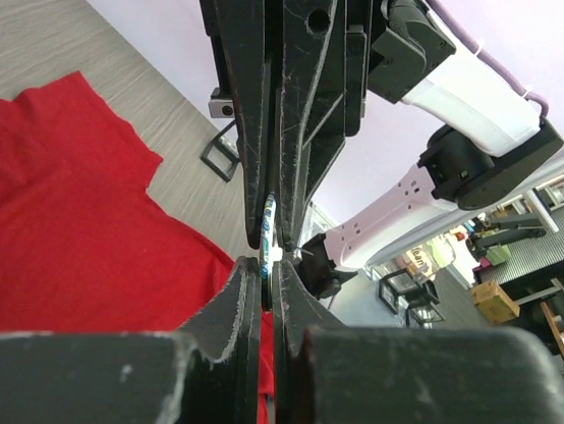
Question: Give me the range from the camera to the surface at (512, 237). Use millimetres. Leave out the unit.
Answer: 1541

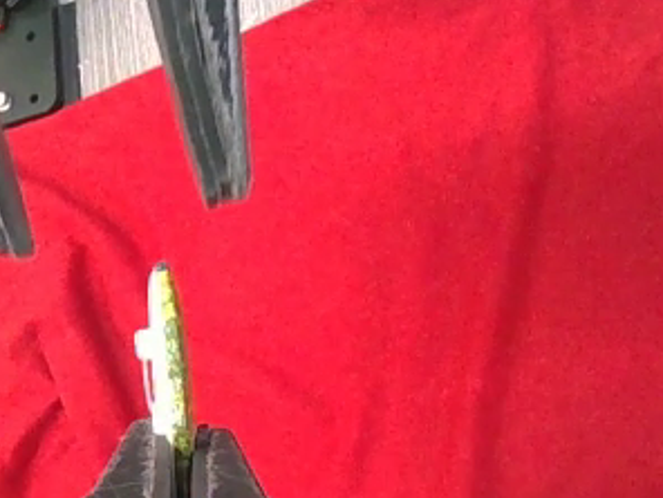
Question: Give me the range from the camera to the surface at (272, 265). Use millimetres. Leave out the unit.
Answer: 446

